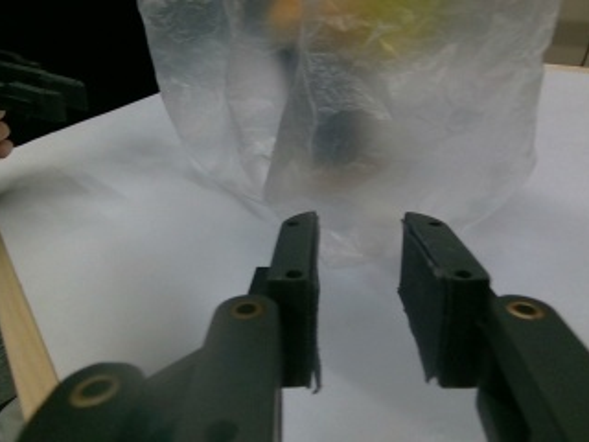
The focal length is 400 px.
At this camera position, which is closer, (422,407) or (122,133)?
(422,407)

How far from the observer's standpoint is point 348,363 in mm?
185

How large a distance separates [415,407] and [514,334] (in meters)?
0.120

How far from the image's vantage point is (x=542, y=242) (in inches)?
8.64

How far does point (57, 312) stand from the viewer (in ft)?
0.860

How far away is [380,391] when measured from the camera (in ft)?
0.559

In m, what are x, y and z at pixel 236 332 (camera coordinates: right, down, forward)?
(-0.010, 0.019, 0.068)

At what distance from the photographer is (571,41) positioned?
51.43 inches

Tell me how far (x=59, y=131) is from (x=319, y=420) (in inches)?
21.48

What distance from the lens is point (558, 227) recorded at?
22.6 cm

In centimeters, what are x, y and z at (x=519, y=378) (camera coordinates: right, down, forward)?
(3.1, 2.2, 5.2)

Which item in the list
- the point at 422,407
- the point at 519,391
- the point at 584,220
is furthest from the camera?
the point at 584,220

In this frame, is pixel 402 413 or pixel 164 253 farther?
pixel 164 253

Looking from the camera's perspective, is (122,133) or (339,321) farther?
(122,133)

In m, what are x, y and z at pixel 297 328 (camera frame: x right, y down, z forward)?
(0.001, 0.021, 0.079)

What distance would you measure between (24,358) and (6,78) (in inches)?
9.71

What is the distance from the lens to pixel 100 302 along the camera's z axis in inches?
10.21

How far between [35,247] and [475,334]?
0.355 m

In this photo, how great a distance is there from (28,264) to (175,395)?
1.006ft

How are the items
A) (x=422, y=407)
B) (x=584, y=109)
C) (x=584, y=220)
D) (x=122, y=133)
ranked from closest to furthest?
(x=422, y=407) < (x=584, y=220) < (x=584, y=109) < (x=122, y=133)

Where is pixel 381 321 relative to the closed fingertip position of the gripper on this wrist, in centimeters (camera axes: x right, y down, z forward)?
(2.7, 4.5, 8.9)

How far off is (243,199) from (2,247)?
8.09 inches

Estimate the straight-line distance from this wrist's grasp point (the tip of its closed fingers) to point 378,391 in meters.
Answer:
0.092

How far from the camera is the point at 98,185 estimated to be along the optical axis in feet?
1.320

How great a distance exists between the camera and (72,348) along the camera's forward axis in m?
0.233

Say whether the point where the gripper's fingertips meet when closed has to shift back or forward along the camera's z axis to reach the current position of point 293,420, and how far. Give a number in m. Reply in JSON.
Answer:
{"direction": "forward", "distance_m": 0.058}

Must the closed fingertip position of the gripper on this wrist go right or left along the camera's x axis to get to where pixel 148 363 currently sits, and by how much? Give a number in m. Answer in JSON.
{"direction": "left", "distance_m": 0.092}
